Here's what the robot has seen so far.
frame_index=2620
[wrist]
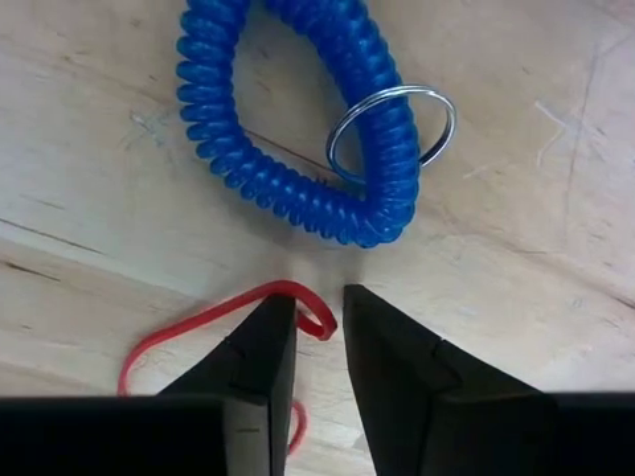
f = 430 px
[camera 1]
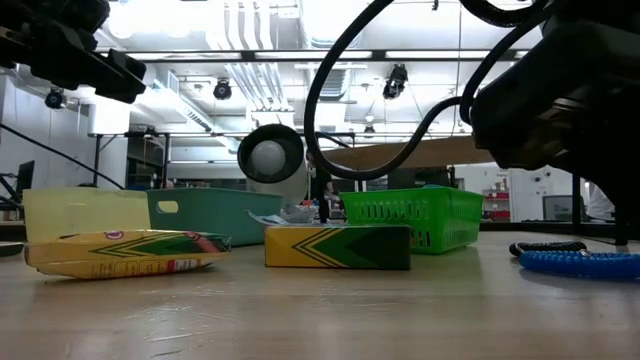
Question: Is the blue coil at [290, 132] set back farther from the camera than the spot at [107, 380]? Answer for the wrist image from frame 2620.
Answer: No.

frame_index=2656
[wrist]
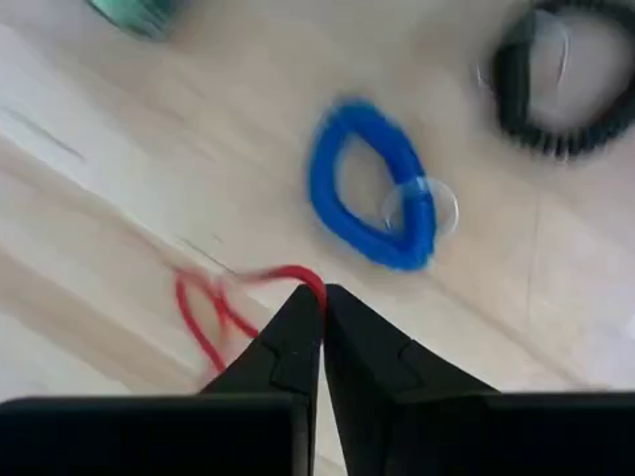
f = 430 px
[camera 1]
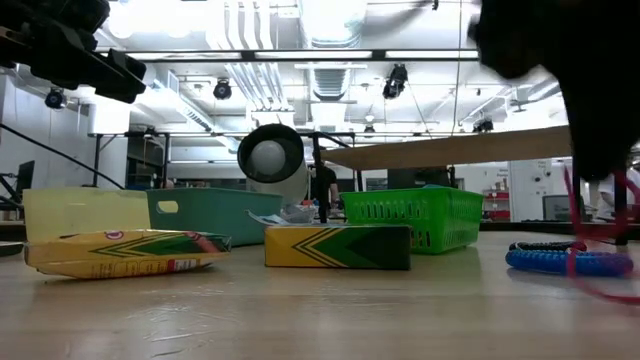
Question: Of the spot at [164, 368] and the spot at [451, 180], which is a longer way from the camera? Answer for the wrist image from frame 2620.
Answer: spot at [164, 368]

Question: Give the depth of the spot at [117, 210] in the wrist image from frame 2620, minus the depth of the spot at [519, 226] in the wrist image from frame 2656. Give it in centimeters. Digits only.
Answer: -7.3

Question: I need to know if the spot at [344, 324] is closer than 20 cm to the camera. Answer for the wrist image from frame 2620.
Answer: Yes.

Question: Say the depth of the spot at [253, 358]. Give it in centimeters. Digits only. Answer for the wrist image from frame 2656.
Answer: 6.7

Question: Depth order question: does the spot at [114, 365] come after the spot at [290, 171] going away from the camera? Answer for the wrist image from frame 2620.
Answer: Yes.

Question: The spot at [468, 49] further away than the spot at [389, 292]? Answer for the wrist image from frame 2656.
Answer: No.

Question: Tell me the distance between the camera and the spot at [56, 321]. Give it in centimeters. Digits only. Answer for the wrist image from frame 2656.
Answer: 18.9

